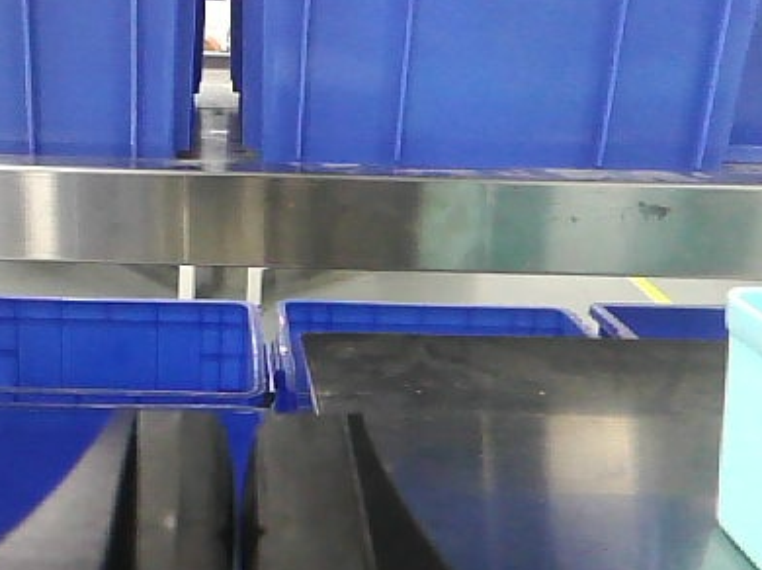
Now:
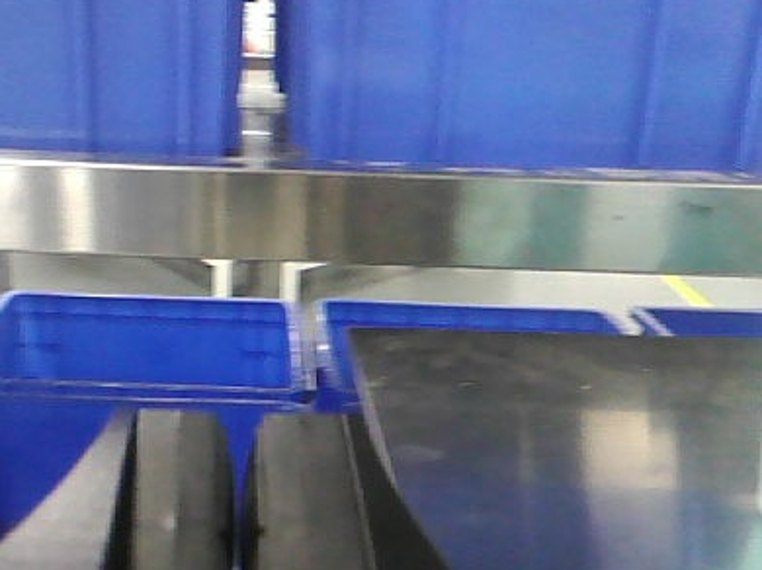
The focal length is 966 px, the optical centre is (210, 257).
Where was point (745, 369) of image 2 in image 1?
[703, 373]
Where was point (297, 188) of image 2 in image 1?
[257, 191]
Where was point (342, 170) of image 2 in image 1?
[299, 172]
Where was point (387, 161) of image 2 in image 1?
[344, 162]
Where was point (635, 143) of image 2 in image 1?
[592, 142]
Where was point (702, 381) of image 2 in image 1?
[661, 384]
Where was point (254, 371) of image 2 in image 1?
[214, 375]
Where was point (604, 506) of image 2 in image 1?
[564, 514]
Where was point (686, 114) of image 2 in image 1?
[643, 113]
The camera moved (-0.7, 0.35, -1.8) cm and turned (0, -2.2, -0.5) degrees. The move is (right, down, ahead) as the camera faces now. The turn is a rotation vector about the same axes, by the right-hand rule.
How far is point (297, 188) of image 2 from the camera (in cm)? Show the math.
Same point in image 1: (257, 191)
Lens distortion: small
With the camera's turn undone = (257, 191) rotated by (0, 2.2, 0.5) degrees = (295, 191)
Shift in y = 191 - 188 = 3 px, too small to triangulate
Estimated depth ~ 60.8 cm
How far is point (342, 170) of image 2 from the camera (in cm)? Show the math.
Same point in image 1: (299, 172)
Lens distortion: small
With the camera's turn undone = (299, 172) rotated by (0, 2.2, 0.5) degrees = (337, 173)
Shift in x = 337 - 342 = -5 px, too small to triangulate
Estimated depth ~ 61.2 cm
